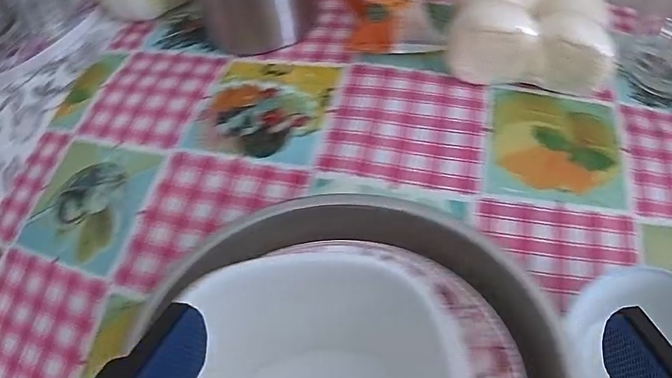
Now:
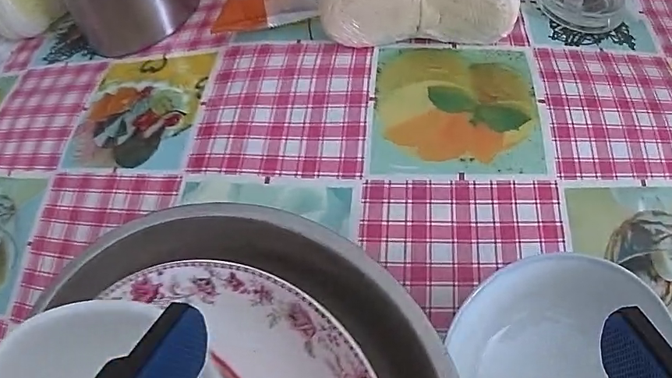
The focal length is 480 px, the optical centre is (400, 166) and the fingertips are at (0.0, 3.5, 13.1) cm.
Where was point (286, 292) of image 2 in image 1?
[434, 275]
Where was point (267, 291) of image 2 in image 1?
[416, 272]
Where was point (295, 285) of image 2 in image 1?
[444, 270]
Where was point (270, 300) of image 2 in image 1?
[418, 280]
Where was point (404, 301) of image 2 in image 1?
[536, 293]
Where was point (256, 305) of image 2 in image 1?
[403, 283]
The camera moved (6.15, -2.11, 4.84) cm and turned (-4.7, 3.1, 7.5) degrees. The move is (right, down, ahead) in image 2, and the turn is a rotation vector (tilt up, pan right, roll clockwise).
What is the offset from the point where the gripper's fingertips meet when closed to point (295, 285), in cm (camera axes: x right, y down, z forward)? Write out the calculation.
In image 1: (444, 270)
Lens distortion: small
Without the rotation = (444, 270) rotated by (4.7, -3.1, -7.5) degrees = (428, 224)
Parallax in x = 428 - 295 = 133 px
Pixels from centre = 428 - 400 = 28 px
Depth = (focal length * move right - pixels from centre * move ahead) / parallax = (480 * 6.15 - 28 * 4.84) / 133 = (2952 - 135.52) / 133 = 2816.48 / 133 = 21.2 cm
Right of the camera: about -4.8 cm
Down from the camera: about 5.5 cm
From the fingertips = (right, down, depth) - fingertips = (-4.8, 5.5, 21.2) - (0.0, 3.5, 13.1) = (-4.8, 2.0, 8.1) cm
Between the fingers? no
